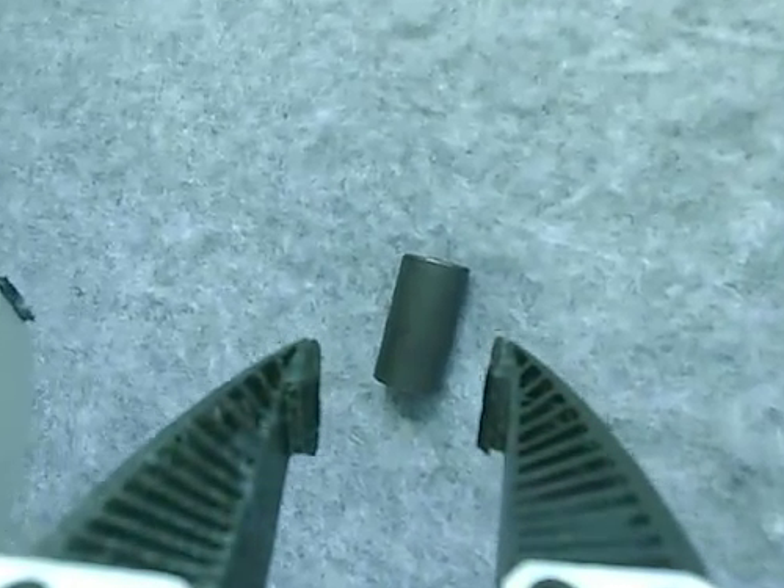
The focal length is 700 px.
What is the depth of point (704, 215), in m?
0.166
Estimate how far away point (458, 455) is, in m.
0.183
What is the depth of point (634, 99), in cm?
17.6
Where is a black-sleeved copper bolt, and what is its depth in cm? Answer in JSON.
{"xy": [430, 289], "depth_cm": 17.8}
